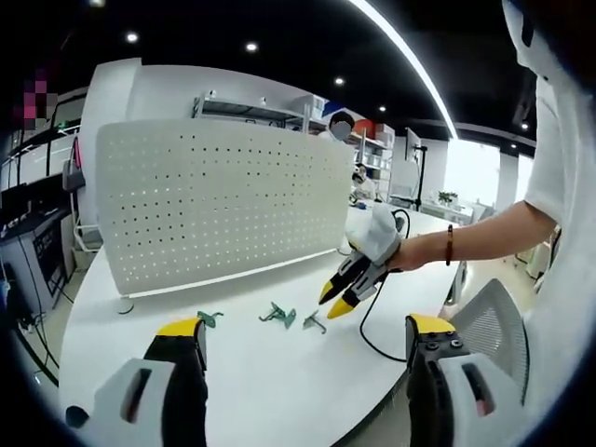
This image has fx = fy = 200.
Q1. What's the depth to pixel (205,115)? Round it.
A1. About 7 ft.

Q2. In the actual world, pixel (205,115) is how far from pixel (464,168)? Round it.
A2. Around 20 ft, point to point.

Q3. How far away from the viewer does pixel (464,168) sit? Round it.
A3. Its depth is about 13 ft.

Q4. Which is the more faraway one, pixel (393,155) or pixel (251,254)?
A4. Pixel (393,155) is further away.

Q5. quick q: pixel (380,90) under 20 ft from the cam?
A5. yes

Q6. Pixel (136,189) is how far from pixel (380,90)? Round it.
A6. Close to 15 ft.

